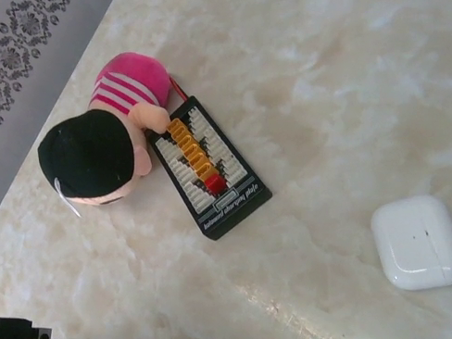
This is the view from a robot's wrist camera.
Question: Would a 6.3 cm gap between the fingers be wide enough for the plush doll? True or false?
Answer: False.

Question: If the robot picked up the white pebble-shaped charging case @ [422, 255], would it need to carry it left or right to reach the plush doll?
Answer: Left.

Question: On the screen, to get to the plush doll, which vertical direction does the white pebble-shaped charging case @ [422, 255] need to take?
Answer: Up.

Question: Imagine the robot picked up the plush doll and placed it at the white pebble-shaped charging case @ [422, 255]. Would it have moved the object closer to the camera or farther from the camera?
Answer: Closer.

